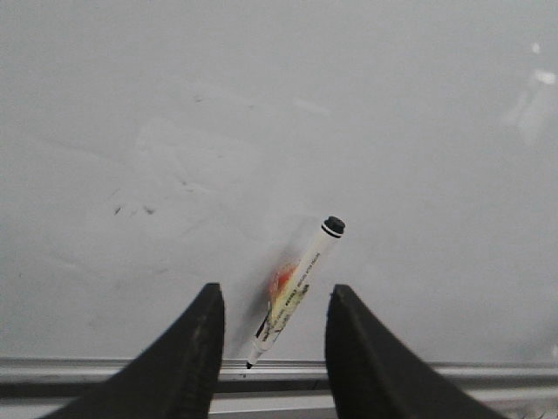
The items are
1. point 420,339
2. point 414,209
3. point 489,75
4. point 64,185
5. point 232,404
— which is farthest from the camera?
point 420,339

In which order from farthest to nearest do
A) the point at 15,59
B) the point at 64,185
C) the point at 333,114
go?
the point at 333,114 > the point at 64,185 > the point at 15,59

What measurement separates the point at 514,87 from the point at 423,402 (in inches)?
11.71

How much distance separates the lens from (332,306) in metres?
0.117

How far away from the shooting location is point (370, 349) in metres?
0.086

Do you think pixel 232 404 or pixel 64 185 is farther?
pixel 232 404

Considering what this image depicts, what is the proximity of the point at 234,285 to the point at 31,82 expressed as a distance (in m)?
0.178

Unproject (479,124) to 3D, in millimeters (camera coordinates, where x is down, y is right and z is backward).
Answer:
(-48, 143, -310)

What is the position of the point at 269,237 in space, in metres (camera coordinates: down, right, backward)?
(0.032, -0.007, -0.299)

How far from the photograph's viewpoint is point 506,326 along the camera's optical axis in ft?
1.509

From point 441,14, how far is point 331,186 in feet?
0.406

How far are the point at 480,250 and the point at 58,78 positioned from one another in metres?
0.349

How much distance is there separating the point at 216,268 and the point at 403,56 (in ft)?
0.601

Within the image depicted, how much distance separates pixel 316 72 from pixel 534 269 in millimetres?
321

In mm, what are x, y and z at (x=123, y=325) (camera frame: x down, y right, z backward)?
(90, -106, -294)

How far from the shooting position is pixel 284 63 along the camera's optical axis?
0.793 ft

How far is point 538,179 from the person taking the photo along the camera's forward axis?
361mm

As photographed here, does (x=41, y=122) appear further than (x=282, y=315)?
No

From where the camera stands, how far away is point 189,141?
247 mm

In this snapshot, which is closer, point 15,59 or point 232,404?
point 15,59

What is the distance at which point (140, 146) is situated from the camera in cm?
24.0

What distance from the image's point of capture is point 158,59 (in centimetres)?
22.0

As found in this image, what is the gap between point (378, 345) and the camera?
85 mm
